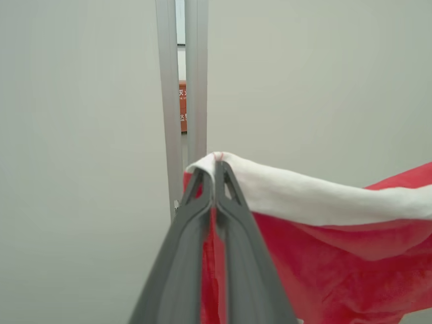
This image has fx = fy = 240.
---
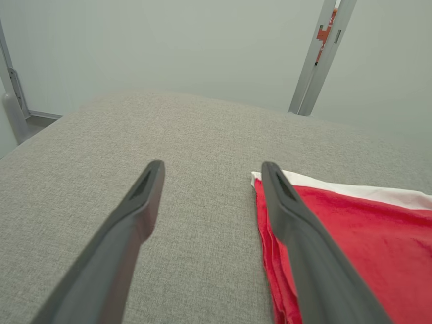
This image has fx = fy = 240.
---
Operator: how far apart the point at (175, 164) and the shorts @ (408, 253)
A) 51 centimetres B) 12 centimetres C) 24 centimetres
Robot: C
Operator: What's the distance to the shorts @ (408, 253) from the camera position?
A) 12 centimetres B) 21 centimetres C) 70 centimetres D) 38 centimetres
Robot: B
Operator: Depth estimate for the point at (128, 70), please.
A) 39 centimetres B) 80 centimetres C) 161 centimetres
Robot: B
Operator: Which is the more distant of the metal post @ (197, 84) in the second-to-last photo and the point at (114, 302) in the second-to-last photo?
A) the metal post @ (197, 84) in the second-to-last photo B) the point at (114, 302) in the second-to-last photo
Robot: B
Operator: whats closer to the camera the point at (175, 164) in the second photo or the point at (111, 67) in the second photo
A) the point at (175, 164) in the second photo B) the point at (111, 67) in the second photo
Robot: A
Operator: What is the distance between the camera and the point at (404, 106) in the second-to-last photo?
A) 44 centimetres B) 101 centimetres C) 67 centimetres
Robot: C
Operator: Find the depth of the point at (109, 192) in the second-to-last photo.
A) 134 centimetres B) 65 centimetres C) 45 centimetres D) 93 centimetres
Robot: C
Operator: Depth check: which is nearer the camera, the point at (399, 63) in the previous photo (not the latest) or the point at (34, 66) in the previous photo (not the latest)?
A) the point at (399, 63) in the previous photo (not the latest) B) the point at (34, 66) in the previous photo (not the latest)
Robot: B
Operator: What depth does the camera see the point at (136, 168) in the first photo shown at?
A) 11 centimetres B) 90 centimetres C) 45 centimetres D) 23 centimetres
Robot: C
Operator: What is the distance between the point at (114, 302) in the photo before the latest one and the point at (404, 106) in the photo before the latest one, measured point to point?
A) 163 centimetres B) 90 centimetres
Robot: B
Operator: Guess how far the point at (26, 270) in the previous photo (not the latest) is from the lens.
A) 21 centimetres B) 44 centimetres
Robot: B
